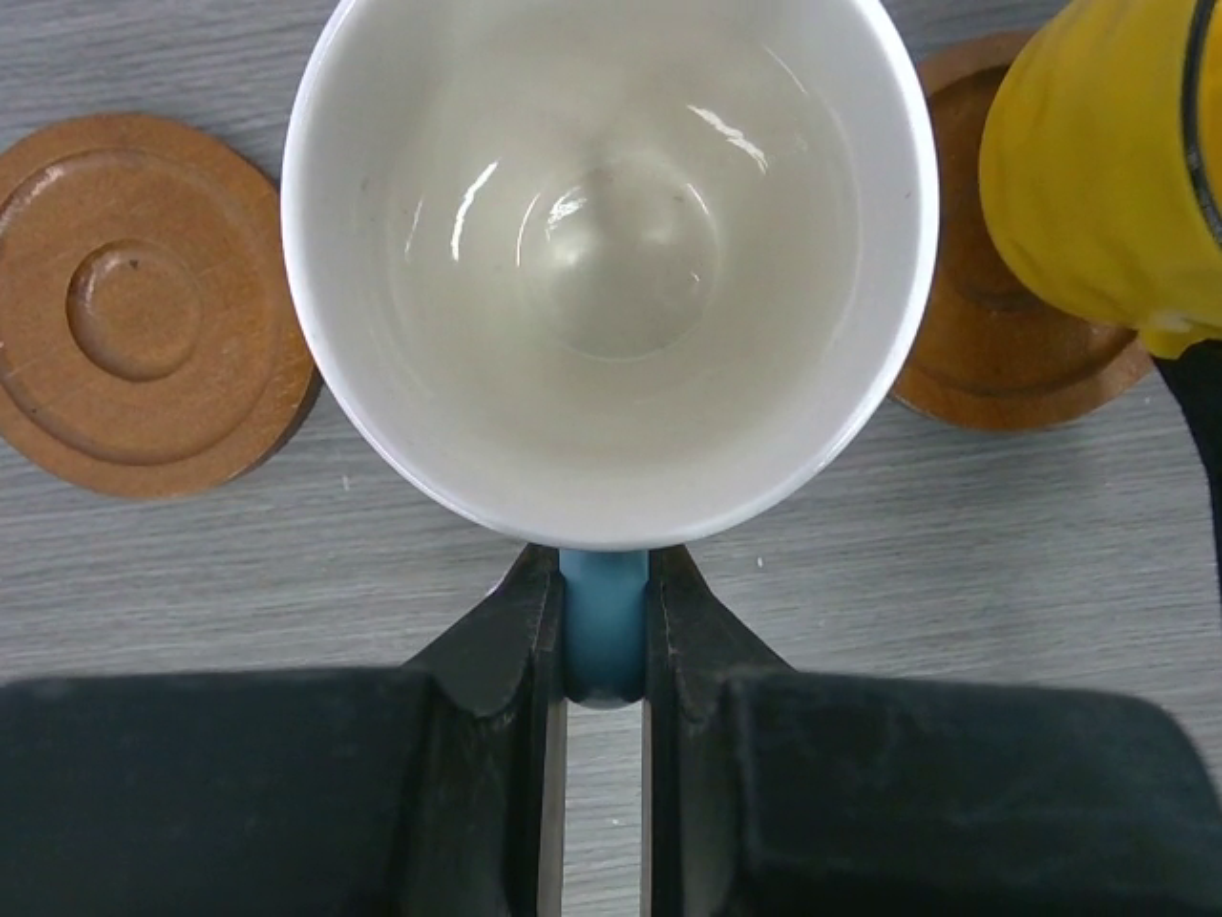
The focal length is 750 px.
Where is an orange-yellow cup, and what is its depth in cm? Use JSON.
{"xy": [1100, 153], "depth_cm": 13.1}
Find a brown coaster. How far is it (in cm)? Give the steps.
Location: (159, 373)
Endpoints: (159, 119), (159, 497)
Apparent span = 497 - 119 = 378 px
Real span: about 10.7 cm
Distance = focal length * real span / apparent span = 750 * 10.7 / 378 = 21.2 cm
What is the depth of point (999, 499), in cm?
22.8
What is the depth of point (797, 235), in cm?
11.4
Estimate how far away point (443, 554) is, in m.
0.232
